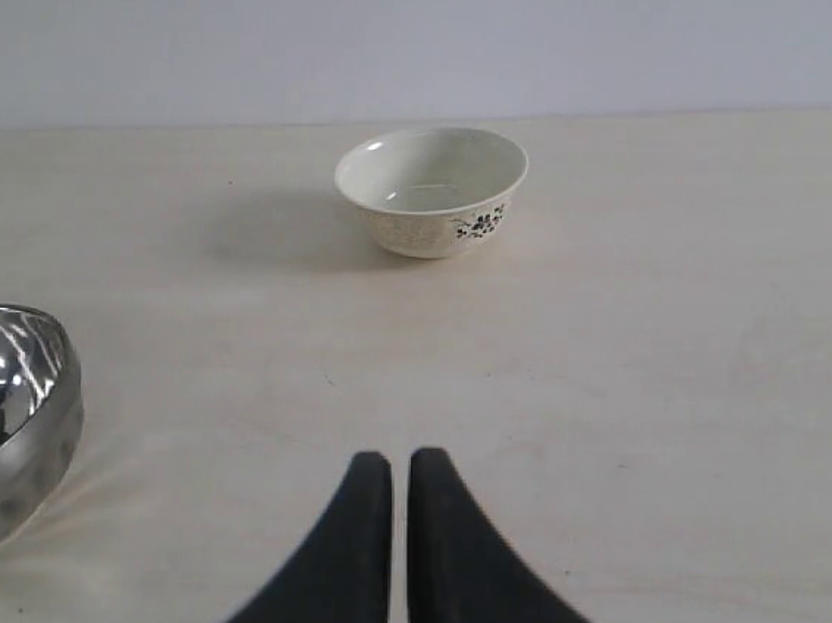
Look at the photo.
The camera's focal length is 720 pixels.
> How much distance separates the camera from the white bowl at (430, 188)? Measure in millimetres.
526 mm
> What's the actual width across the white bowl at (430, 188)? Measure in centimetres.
11.3 cm
